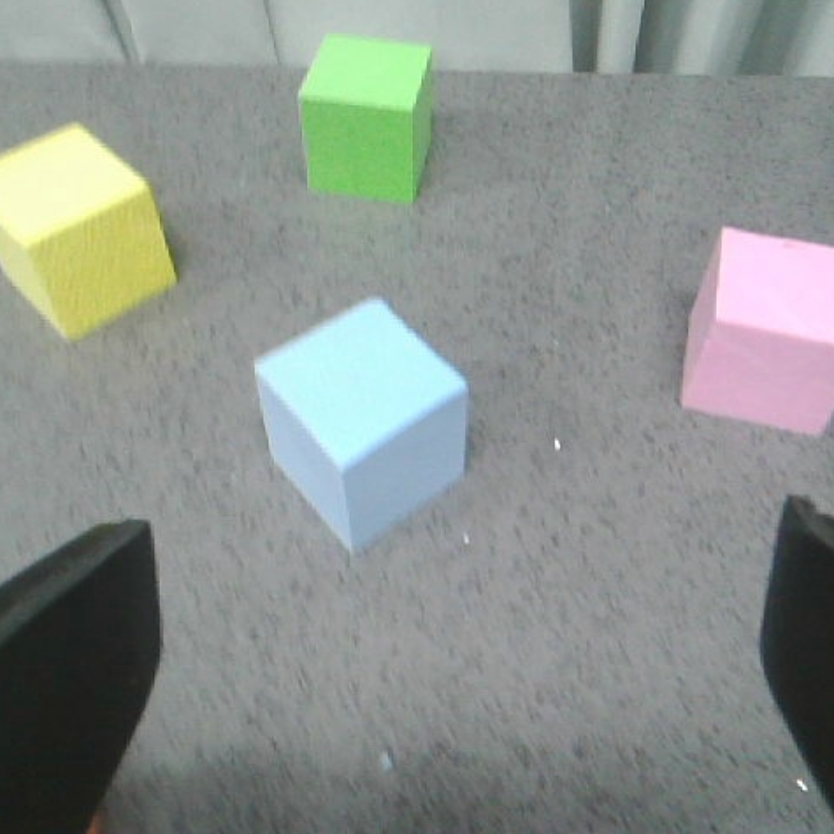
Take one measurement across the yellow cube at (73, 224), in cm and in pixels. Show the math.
Physical size: about 8.8 cm
Opposite edges: (32, 141), (119, 315)
Apparent size = sqrt((119 - 32)^2 + (315 - 141)^2) = 195 px
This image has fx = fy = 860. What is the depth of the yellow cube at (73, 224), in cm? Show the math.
Distance = focal length * physical size / apparent size = 860 * 8.8 / 195 = 38.8 cm
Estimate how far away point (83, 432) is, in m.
0.376
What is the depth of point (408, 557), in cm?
34.4
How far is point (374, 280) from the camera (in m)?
0.443
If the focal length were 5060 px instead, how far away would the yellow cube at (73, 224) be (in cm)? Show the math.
Distance = focal length * physical size / apparent size = 5060 * 8.8 / 195 = 228.3 cm
